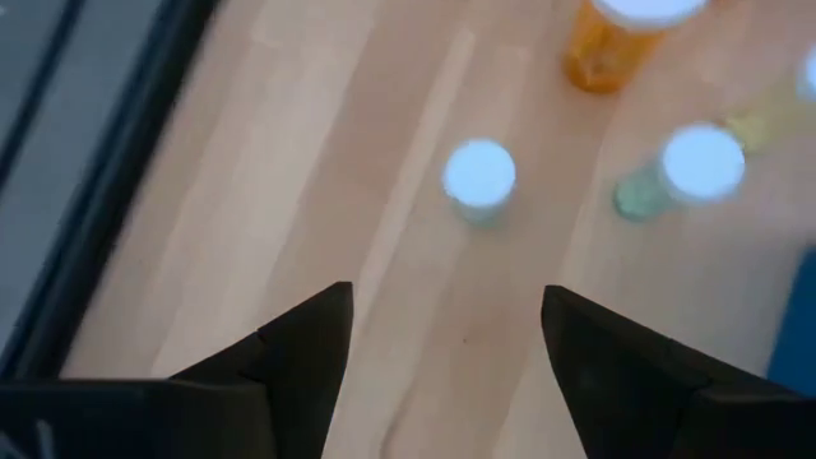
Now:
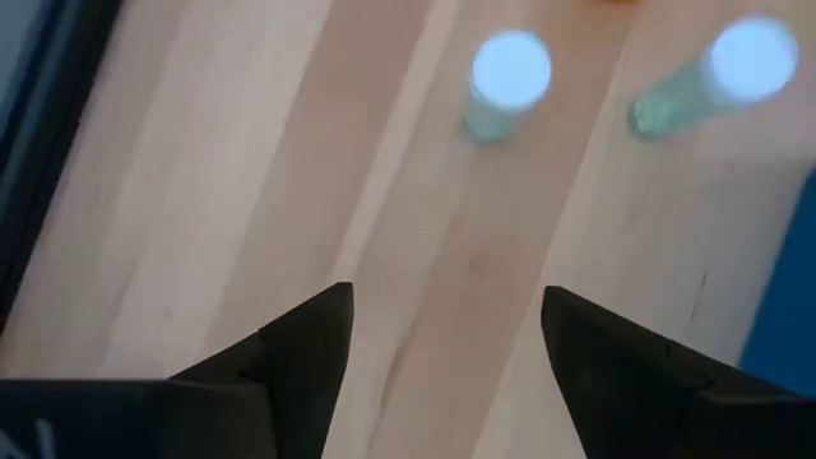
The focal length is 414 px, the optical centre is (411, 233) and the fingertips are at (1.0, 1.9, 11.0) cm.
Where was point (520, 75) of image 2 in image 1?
[488, 177]
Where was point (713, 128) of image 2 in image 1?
[698, 210]
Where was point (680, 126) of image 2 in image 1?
[664, 209]
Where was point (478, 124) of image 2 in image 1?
[464, 211]
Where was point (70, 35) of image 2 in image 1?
[133, 133]
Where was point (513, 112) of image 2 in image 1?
[485, 208]
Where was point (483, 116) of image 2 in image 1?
[465, 207]
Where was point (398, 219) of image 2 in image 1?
[397, 291]
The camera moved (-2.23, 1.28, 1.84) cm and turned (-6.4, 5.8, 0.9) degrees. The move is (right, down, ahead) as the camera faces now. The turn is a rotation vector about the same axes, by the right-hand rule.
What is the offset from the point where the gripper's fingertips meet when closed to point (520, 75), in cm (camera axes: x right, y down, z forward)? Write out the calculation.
Match in image 1: (488, 177)
Lens distortion: small
With the camera's turn undone = (488, 177) rotated by (6.4, -5.8, -0.9) degrees = (445, 129)
Shift in x = 445 - 520 = -75 px
Pixels from centre = 445 - 411 = 34 px
Depth = (focal length · move right - pixels from centre · move ahead) / shift = (414 · (-2.23) - 34 · 1.84) / (-75) = (-923.22 - 62.56) / (-75) = -985.78 / (-75) = 13.1 cm
Right of the camera = (x - centre x) · depth / focal length = (520 - 411) · 13.1 / 414 = 3.4 cm
Down from the camera = (y - centre y) · depth / focal length = (75 - 233) · 13.1 / 414 = -5.0 cm
From the fingertips = (right, down, depth) - fingertips = (3.4, -5.0, 13.1) - (1.0, 1.9, 11.0) = (2.4, -6.9, 2.1) cm
Is that point where the fingertips would close? no
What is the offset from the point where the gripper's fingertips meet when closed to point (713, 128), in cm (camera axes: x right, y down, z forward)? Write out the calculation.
Match in image 1: (698, 210)
Lens distortion: small
With the camera's turn undone = (698, 210) rotated by (6.4, -5.8, -0.9) degrees = (642, 162)
Shift in x = 642 - 713 = -71 px
Pixels from centre = 642 - 411 = 231 px
Depth = (focal length · move right - pixels from centre · move ahead) / shift = (414 · (-2.23) - 231 · 1.84) / (-71) = (-923.22 - 425.04) / (-71) = -1348.26 / (-71) = 19.0 cm
Right of the camera ≈ 14.0 cm
Down from the camera ≈ -4.9 cm
From the fingertips = (right, down, depth) - fingertips = (14.0, -4.9, 19.0) - (1.0, 1.9, 11.0) = (13.0, -6.8, 8.0) cm
Is that point where the fingertips would close? no
